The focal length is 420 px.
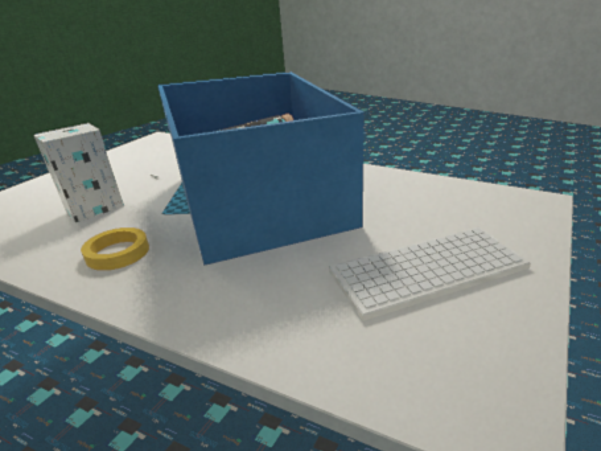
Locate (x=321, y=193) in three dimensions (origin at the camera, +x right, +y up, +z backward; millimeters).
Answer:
(39, 56, -744)

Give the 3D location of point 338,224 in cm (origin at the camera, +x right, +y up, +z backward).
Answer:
(7.3, 0.2, -78.5)

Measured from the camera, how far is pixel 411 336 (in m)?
0.548

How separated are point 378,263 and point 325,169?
0.607 feet

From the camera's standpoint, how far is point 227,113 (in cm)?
102.5

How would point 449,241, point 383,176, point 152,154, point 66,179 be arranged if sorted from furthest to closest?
point 152,154
point 383,176
point 66,179
point 449,241

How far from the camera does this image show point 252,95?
102.5cm

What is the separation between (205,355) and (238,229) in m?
0.234

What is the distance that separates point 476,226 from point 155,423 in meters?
0.998

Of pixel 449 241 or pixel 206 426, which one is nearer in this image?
pixel 449 241

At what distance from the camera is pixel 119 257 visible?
2.428 feet

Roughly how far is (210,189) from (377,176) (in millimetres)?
471

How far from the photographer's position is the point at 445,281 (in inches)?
24.28

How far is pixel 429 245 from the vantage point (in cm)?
70.8

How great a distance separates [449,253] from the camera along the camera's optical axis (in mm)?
679

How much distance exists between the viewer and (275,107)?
1.053 m

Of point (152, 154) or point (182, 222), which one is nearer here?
point (182, 222)
